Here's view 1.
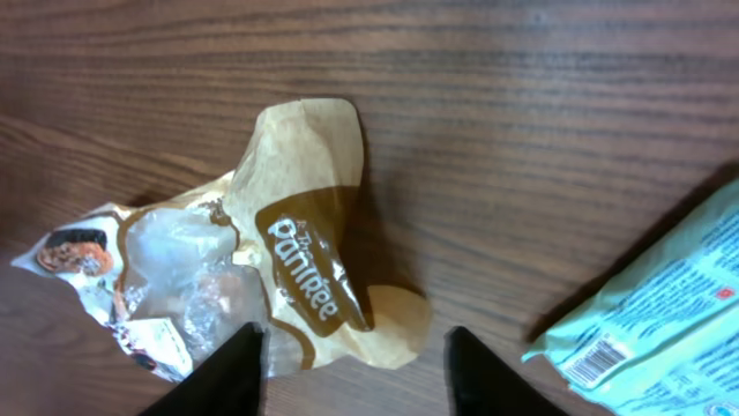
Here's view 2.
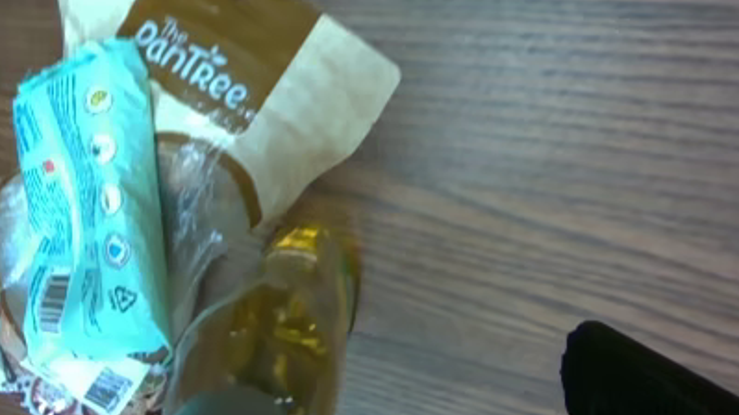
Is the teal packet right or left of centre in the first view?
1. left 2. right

2

